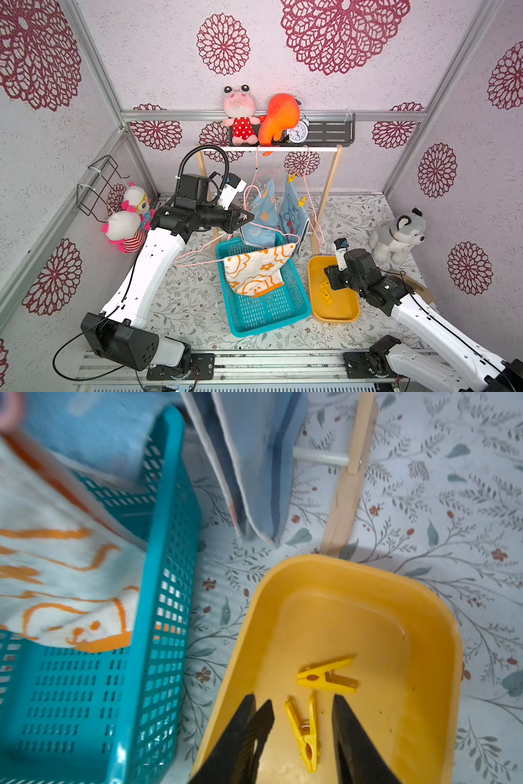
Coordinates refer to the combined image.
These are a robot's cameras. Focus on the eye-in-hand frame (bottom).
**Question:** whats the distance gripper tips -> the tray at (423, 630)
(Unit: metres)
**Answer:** 0.16 m

